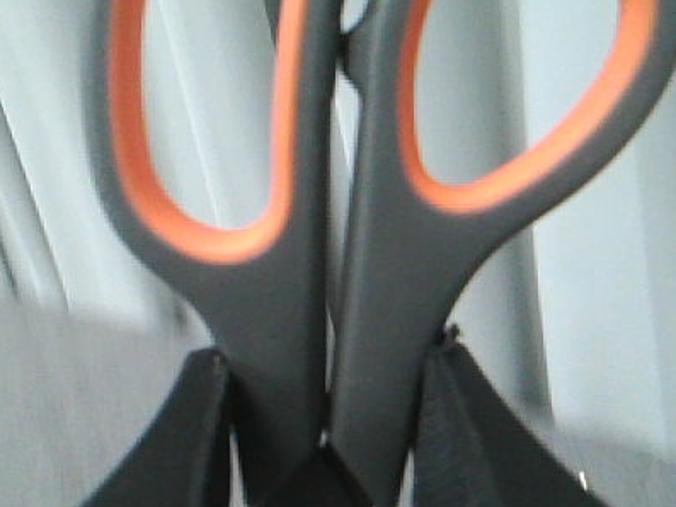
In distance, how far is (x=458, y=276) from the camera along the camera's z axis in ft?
0.399

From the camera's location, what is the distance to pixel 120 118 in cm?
11.3

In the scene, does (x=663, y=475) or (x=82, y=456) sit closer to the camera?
(x=663, y=475)

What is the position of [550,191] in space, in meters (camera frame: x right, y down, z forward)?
(0.031, -0.009, 0.122)

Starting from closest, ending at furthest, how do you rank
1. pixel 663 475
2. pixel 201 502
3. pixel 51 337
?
1. pixel 201 502
2. pixel 663 475
3. pixel 51 337

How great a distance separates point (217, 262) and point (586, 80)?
35.8cm

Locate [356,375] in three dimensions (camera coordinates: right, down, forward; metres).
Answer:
(0.003, 0.017, 0.118)

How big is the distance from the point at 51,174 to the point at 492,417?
61.7 cm

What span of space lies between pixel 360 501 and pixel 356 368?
0.023 metres

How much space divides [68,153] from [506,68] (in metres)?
0.340

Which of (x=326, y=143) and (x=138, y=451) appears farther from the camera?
(x=326, y=143)

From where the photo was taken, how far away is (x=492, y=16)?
0.474 meters

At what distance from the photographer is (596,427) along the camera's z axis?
522 millimetres

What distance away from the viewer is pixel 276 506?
0.123 metres

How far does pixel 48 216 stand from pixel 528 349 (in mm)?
397

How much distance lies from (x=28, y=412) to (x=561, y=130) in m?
0.566

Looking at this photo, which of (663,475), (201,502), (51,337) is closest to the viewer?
(201,502)

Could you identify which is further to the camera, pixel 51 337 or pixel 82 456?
pixel 51 337

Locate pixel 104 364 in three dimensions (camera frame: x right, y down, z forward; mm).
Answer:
(-180, 85, 652)

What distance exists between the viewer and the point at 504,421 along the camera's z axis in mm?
92

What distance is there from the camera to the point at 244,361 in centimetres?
11.4

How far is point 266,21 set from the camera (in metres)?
0.520

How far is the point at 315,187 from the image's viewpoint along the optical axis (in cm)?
11.7
